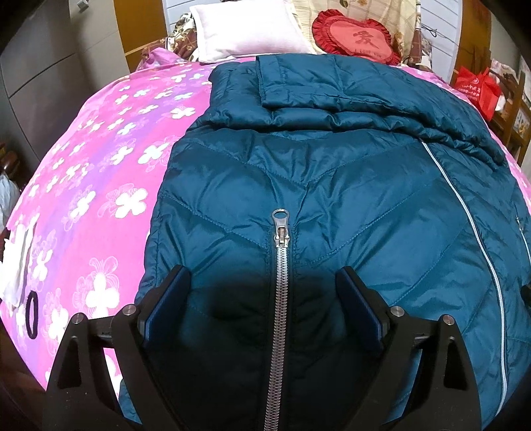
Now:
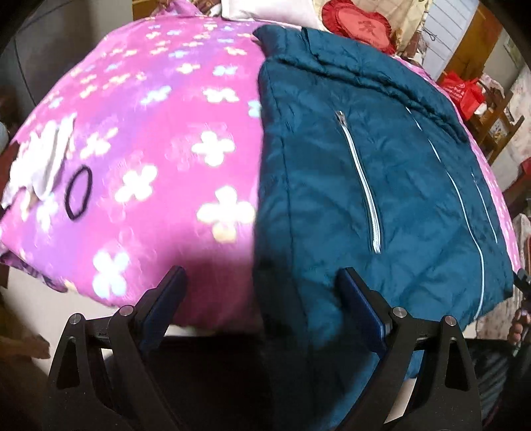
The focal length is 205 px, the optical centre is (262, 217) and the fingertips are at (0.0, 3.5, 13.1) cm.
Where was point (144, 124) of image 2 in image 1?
[66, 248]
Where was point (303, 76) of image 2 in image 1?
[229, 146]
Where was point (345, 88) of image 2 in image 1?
[304, 146]
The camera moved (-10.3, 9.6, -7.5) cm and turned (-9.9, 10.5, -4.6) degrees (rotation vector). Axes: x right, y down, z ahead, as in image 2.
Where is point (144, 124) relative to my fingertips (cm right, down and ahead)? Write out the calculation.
In image 1: (66, 248)
Lens distortion: too large to triangulate
Depth ≈ 17.3 cm
Right of the camera ≈ -12.5 cm
Down from the camera ≈ -9.8 cm
From the fingertips = (right, down, depth) - fingertips = (-12.5, -9.8, 17.3) - (0.0, 3.5, 13.1) = (-12.5, -13.3, 4.2) cm
Would closing now pinch that exact spot? no
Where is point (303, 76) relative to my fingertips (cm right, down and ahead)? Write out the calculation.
In image 1: (229, 146)
Lens distortion: too large to triangulate
Depth ≈ 21.8 cm
Right of the camera ≈ 5.3 cm
Down from the camera ≈ -18.4 cm
From the fingertips = (right, down, depth) - fingertips = (5.3, -18.4, 21.8) - (0.0, 3.5, 13.1) = (5.3, -21.9, 8.7) cm
Would closing now pinch that exact spot? no
